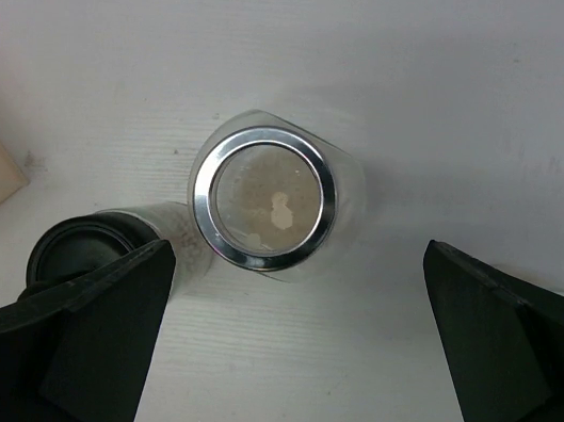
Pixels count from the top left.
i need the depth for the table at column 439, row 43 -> 11.6 in
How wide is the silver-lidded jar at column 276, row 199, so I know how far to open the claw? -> 2.8 in
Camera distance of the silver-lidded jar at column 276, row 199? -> 7.9 in
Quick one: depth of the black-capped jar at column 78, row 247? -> 7.6 in
